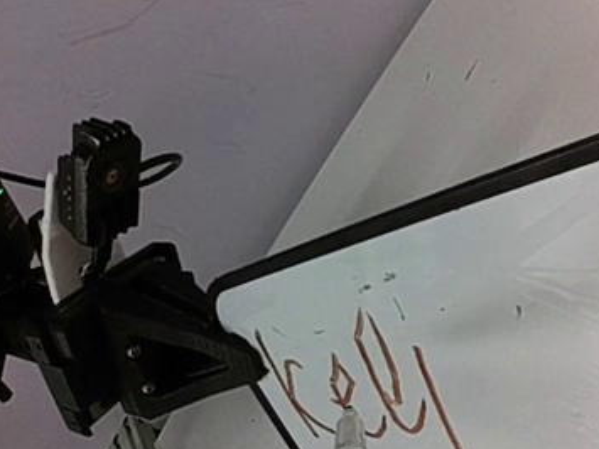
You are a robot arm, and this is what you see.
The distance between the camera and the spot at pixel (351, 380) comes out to 213 mm.
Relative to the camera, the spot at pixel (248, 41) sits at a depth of 618 mm.
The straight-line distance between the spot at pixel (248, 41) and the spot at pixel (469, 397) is 520 mm.
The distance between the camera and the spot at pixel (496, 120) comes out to 467 mm.
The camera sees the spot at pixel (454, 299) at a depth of 170 mm.
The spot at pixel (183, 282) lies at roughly 282 mm from the camera.
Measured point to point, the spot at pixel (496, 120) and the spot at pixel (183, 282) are 312 mm apart.
